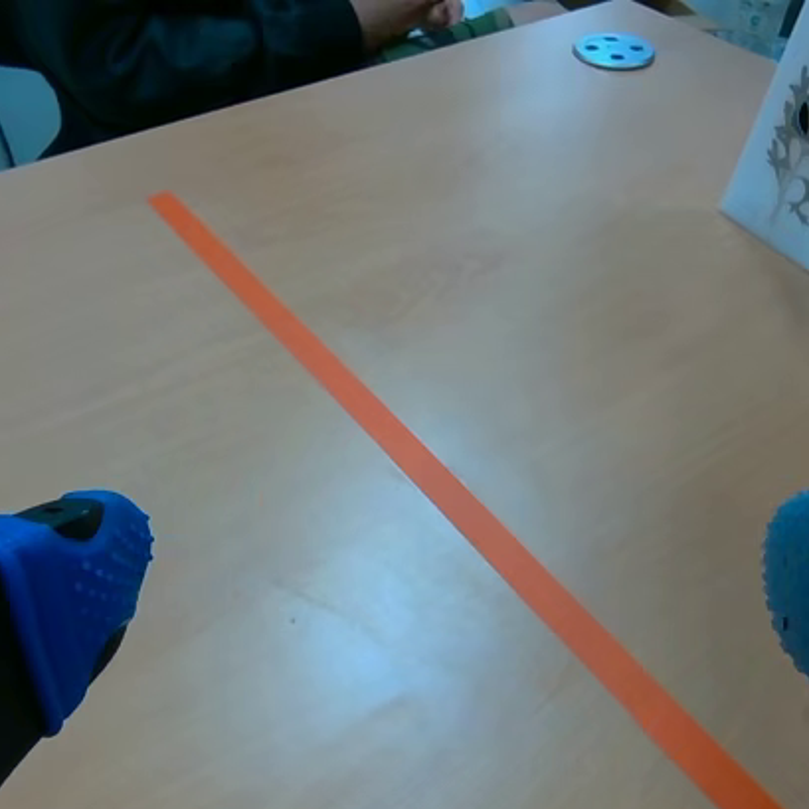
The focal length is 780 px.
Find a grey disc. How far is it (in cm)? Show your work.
Position in the image: (608, 50)
Endpoints: (574, 52), (653, 52)
Size in the image = 653 - 574 = 79 px
Physical size ≈ 7.3 cm
Depth = focal length * physical size / size in the image = 780 * 7.3 / 79 = 72.1 cm
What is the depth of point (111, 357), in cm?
43.3
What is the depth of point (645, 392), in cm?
42.7
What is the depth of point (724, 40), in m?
0.71
